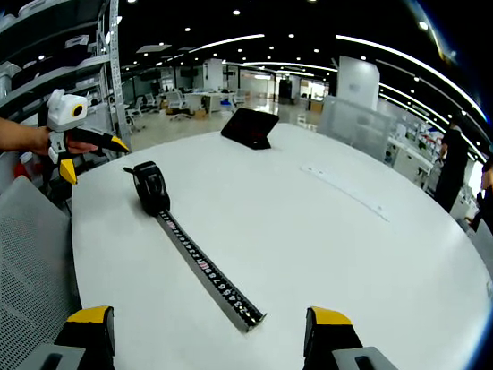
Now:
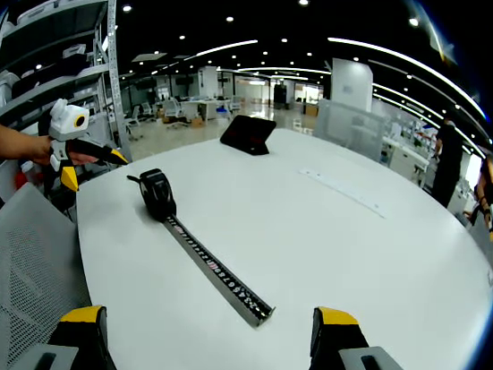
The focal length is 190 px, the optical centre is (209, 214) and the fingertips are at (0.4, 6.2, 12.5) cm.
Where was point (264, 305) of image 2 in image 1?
[254, 310]
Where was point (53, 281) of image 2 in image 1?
[44, 277]
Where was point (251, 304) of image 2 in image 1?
[242, 308]
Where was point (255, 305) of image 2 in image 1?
[245, 309]
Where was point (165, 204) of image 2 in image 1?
[159, 198]
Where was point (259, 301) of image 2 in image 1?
[249, 306]
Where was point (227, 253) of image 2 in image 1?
[219, 252]
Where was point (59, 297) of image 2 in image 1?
[50, 293]
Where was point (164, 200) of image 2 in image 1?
[157, 194]
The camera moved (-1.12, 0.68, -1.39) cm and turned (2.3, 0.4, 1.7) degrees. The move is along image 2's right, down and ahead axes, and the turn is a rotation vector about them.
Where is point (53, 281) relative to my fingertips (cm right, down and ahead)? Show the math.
Same point in image 1: (44, 277)
Lens distortion: too large to triangulate
Depth by eye ≈ 19.9 cm
Right of the camera ≈ -23.4 cm
Down from the camera ≈ 10.0 cm
From the fingertips = (right, down, depth) - fingertips = (-23.4, 10.0, 19.9) - (0.4, 6.2, 12.5) = (-23.8, 3.8, 7.4) cm
Is that point where the fingertips would close? no
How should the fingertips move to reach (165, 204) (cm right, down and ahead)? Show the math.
Same point in image 1: (159, 198)
Lens distortion: small
Without the rotation = (159, 198) rotated by (-2.3, -0.4, -1.7) degrees = (157, 207)
Disparity in x = 157 - 165 = -8 px, too small to triangulate
Depth by eye ≈ 33.3 cm
Right of the camera = (x - centre x) * depth / focal length = (165 - 209) * 33.3 / 190 = -7.7 cm
Down from the camera = (y - centre y) * depth / focal length = (204 - 214) * 33.3 / 190 = -1.8 cm
From the fingertips = (right, down, depth) - fingertips = (-7.7, -1.8, 33.3) - (0.4, 6.2, 12.5) = (-8.1, -8.0, 20.8) cm
Is that point where the fingertips would close? no
